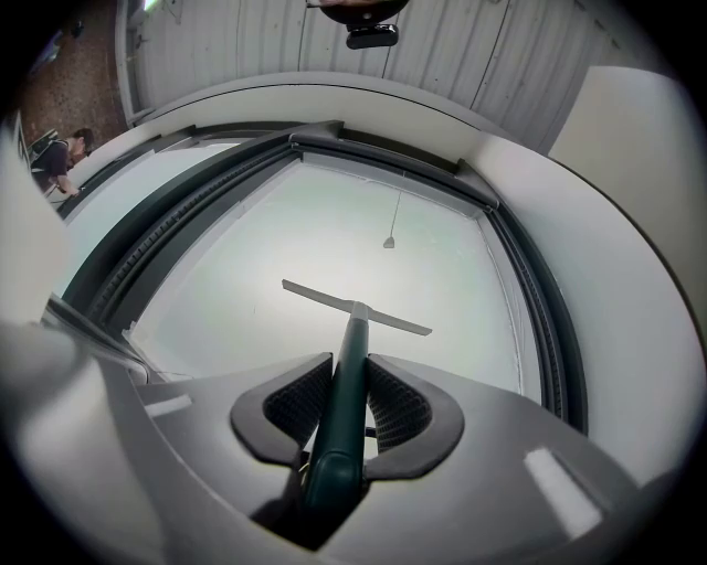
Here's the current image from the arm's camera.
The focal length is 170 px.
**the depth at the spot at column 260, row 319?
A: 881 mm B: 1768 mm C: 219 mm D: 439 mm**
C

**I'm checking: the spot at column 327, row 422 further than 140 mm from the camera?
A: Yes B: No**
B

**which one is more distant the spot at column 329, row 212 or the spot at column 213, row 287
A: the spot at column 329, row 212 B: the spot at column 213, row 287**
A

